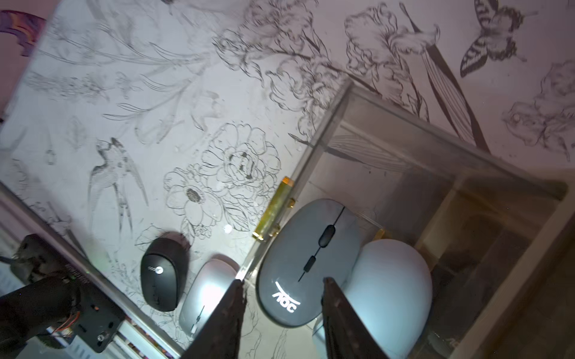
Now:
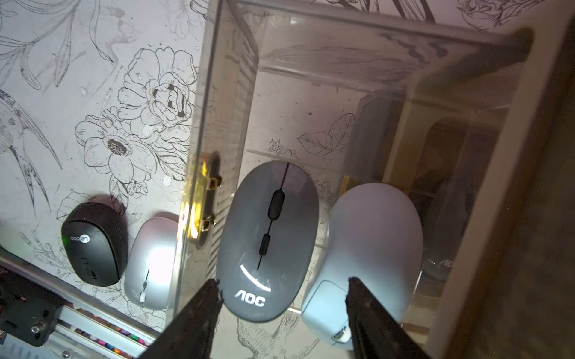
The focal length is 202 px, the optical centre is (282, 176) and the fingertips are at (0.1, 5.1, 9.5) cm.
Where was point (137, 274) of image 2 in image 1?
[193, 307]
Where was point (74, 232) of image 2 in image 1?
[151, 262]
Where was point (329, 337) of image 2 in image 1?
out of view
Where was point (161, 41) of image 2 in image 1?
[243, 119]
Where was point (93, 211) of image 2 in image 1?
[167, 246]
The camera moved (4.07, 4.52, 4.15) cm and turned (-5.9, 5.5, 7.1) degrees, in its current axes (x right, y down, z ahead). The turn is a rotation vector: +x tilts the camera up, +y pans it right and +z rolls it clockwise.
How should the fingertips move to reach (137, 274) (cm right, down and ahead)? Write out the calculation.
Match in image 1: (193, 307)
Lens distortion: small
Without the rotation = (193, 307) rotated by (5.9, -5.5, -7.1) degrees = (191, 295)
Shift in x = 191 - 137 = 54 px
Pixels from centre = 191 - 282 = -91 px
Depth = (focal length · move right - pixels from centre · move ahead) / shift = (202 · 4.07 - (-91) · 4.15) / 54 = (822.14 - (-377.65)) / 54 = 1199.79 / 54 = 22.2 cm
Right of the camera ≈ -16.0 cm
Down from the camera ≈ 10.1 cm
Offset = (right, down, depth) - fingertips = (-16.0, 10.1, 22.2) - (0.1, 5.1, 9.5) = (-16.1, 5.0, 12.7) cm
Would closing now pinch that exact spot? no
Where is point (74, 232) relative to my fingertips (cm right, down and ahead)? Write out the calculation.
Match in image 1: (151, 262)
Lens distortion: small
Without the rotation = (151, 262) rotated by (5.9, -5.5, -7.1) degrees = (139, 260)
Shift in x = 139 - 74 = 65 px
Pixels from centre = 139 - 282 = -143 px
Depth = (focal length · move right - pixels from centre · move ahead) / shift = (202 · 4.07 - (-143) · 4.15) / 65 = (822.14 - (-593.45)) / 65 = 1415.59 / 65 = 21.8 cm
Right of the camera ≈ -22.5 cm
Down from the camera ≈ 5.7 cm
Offset = (right, down, depth) - fingertips = (-22.5, 5.7, 21.8) - (0.1, 5.1, 9.5) = (-22.6, 0.6, 12.3) cm
Would closing now pinch that exact spot? no
